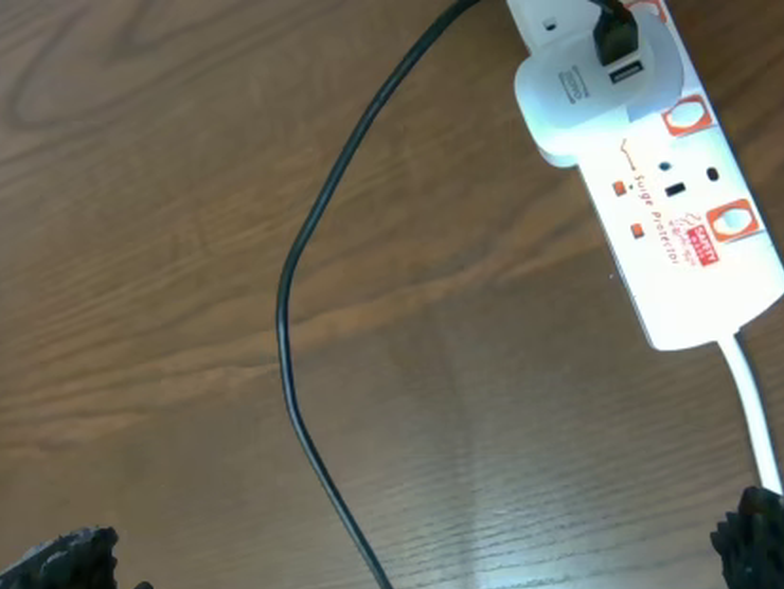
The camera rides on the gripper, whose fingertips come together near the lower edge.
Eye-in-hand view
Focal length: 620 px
pre-approach fingertip alignment for the socket at <654, 169> (millimetres; count right and up as positive) = 119, 24
the socket at <654, 169> forward separation from the fingertips along the tool axis (millimetres) = 224
TCP to the charger at <290, 387> along tool axis (millimetres) = 252
L/R of the charger at <290, 387> w.r.t. gripper = left
